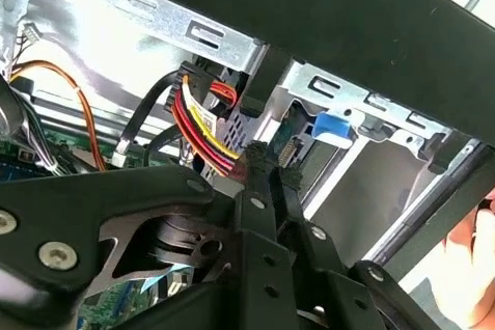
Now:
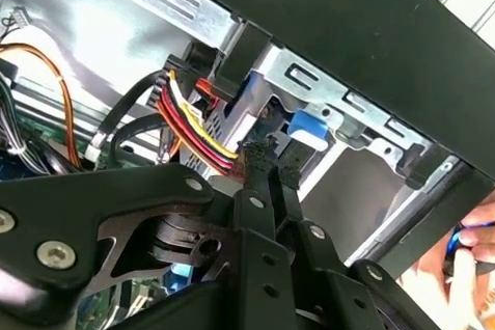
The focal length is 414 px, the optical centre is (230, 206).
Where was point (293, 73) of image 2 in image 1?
[315, 84]
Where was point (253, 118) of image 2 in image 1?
[277, 123]
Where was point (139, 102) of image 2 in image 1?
[159, 102]
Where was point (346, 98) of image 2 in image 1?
[367, 100]
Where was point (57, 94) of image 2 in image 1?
[76, 103]
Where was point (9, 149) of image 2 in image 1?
[37, 162]
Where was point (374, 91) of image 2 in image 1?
[394, 91]
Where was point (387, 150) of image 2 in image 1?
[409, 139]
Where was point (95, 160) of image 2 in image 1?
[122, 165]
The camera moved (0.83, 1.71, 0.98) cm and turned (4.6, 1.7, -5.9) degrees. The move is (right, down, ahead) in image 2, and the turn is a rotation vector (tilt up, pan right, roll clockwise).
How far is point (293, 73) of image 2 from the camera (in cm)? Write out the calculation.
Match in image 1: (315, 84)
Lens distortion: small
With the camera's turn undone = (315, 84) rotated by (-4.6, -1.7, 5.9) degrees = (311, 128)
Disparity in y = 128 - 73 = 55 px
Pixels from centre = 128 - 206 = -78 px
Depth = (focal length * move down - pixels from centre * move ahead) / disparity = (414 * 1.71 - (-78) * 0.98) / 55 = (707.94 - (-76.44)) / 55 = 784.38 / 55 = 14.3 cm
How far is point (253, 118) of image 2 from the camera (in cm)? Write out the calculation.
Match in image 1: (277, 123)
Lens distortion: small
With the camera's turn undone = (277, 123) rotated by (-4.6, -1.7, 5.9) degrees = (271, 162)
Disparity in y = 162 - 118 = 44 px
Pixels from centre = 162 - 206 = -44 px
Depth = (focal length * move down - pixels from centre * move ahead) / disparity = (414 * 1.71 - (-44) * 0.98) / 44 = (707.94 - (-43.12)) / 44 = 751.06 / 44 = 17.1 cm
